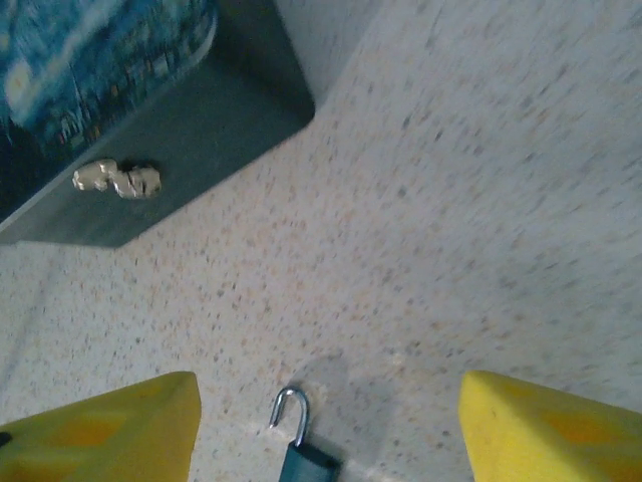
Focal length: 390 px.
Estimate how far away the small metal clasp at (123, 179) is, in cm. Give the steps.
True size ≈ 3.8 cm
Edge pixels: (74, 170), (160, 186)
Size in pixels = √((160 − 74)² + (186 − 170)²) = 87 px
Distance from the camera = focal length × true size ÷ size in pixels = 390 × 3.8 ÷ 87 = 17.0 cm
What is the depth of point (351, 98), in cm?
18.8
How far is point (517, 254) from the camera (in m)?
0.15
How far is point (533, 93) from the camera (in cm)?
15.2
